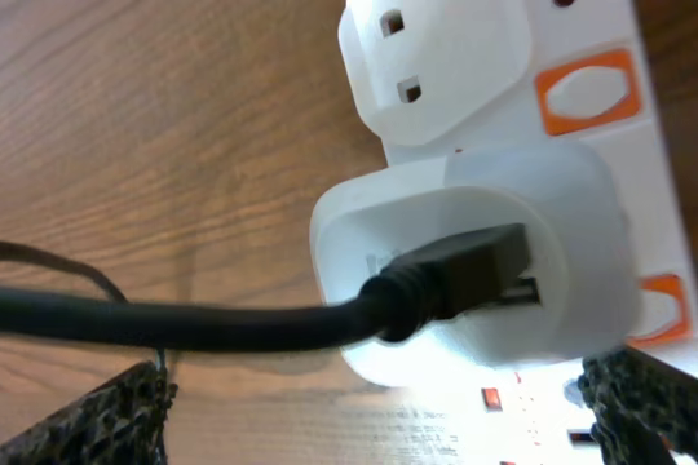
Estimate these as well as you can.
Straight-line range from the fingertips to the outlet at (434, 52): 8.4cm.
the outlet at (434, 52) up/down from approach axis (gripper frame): Up 6.8cm.
